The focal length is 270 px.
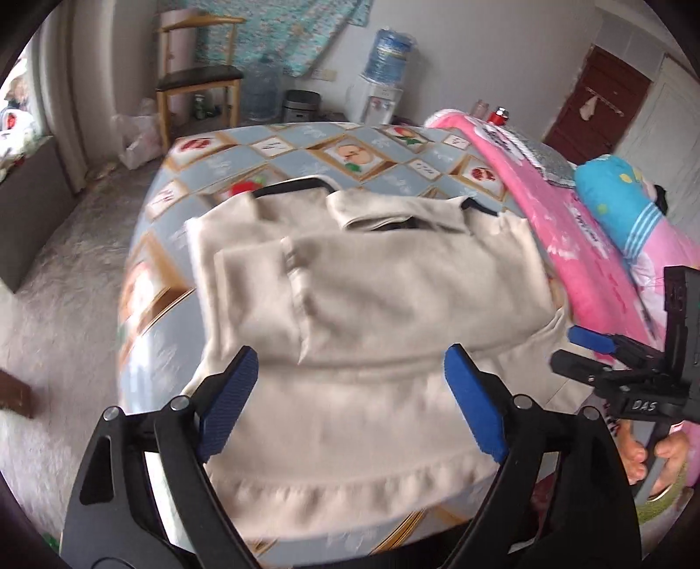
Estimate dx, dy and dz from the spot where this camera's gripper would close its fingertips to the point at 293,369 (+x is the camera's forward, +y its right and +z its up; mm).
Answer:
(72, -46, -37)

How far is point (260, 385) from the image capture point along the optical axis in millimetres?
187

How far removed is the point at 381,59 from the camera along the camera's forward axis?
130.0 centimetres

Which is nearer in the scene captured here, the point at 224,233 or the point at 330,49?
the point at 224,233

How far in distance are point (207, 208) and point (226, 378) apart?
0.925ft

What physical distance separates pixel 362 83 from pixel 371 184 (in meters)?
1.602

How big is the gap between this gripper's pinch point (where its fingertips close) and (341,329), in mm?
102

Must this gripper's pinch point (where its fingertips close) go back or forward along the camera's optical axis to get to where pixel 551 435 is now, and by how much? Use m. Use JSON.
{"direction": "back", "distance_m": 0.077}

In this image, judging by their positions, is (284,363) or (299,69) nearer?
(284,363)

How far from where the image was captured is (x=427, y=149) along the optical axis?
561mm

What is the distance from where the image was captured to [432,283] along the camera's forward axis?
29.9cm

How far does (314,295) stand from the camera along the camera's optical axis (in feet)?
0.788

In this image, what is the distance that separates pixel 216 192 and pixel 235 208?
0.068 meters

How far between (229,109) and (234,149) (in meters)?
1.398

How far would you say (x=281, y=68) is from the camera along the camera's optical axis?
4.149 feet

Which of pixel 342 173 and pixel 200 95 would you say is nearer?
pixel 342 173

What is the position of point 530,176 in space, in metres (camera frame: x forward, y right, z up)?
(0.621, 0.521, 0.300)

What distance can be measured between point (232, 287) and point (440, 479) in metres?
0.243

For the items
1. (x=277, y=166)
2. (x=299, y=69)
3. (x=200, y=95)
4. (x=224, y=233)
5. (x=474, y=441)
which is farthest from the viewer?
(x=299, y=69)

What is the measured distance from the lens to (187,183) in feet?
1.042

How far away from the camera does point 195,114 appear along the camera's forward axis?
1.275 meters

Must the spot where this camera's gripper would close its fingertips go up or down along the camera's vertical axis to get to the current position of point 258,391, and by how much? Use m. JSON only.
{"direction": "down", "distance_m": 0.051}

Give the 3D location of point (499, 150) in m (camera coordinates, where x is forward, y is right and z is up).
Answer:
(0.624, 0.423, 0.368)

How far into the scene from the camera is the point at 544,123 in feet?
6.710

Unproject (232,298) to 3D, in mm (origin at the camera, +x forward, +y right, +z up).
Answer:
(219, -104, -17)

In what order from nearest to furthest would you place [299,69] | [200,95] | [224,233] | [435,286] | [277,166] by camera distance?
[224,233]
[435,286]
[277,166]
[200,95]
[299,69]

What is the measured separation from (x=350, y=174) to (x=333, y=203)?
12.4 centimetres
